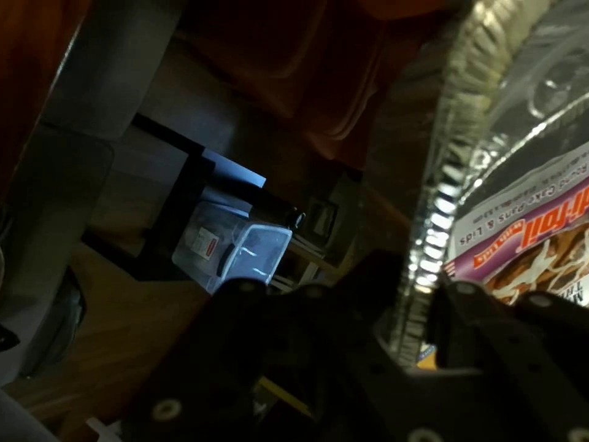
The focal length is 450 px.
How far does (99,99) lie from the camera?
1.191 m

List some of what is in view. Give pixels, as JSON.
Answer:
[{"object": "clear plastic bin", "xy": [259, 246]}]

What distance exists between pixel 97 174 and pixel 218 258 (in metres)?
0.526

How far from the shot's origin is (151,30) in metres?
1.222

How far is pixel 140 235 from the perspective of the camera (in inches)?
84.38

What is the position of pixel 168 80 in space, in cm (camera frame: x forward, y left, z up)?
(186.9, 51.6, 57.6)

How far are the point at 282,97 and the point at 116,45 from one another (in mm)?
765

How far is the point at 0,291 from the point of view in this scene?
3.887 ft

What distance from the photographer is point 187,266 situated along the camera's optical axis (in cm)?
169.0

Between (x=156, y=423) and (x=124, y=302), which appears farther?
(x=124, y=302)

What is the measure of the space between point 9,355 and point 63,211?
0.444 meters

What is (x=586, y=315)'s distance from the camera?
0.111 meters

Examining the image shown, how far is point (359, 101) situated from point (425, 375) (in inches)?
78.87

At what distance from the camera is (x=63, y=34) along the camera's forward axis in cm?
38.1

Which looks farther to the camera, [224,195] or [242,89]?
[242,89]

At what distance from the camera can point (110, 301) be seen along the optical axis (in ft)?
7.101

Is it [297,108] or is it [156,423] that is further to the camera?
[297,108]

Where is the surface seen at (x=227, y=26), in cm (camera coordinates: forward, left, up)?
(151.0, 22.3, 64.7)
